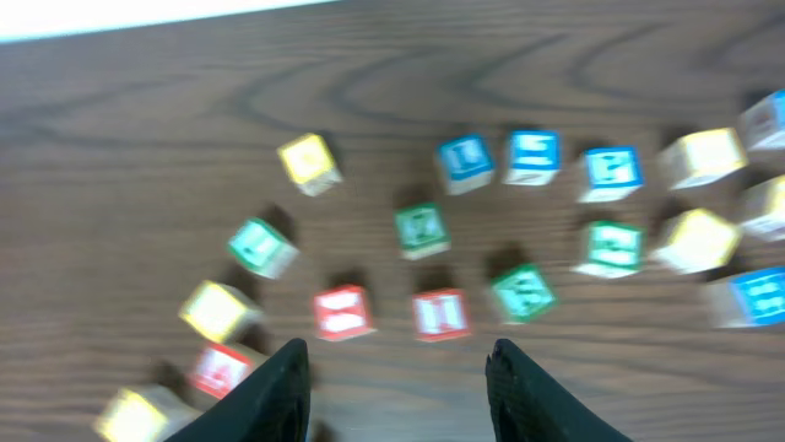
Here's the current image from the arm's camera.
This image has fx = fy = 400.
### In a top-to-bottom list of what's in the photo, would the block near 307,157 be placed ahead of the red-bordered cube near 341,311?
Yes

### Turn the image a quarter turn counterclockwise. Which of the red-bordered cube near 341,311 or the block near 307,157 would then be further right?
The red-bordered cube

### Claim one: the red-bordered cube near 341,311 sits left of the small pale wooden cube near 218,311. Claim two: the red-bordered cube near 341,311 sits right of the small pale wooden cube near 218,311. Which claim is false, the first claim or the second claim?
The first claim

### In the camera image, if the gripper moves a little to the right, is it moving away from or toward the block near 307,157?
Away from

### From the camera's perspective, is 'to the left of the small pale wooden cube near 218,311' a wrong description of where the red-bordered cube near 341,311 is?
Yes

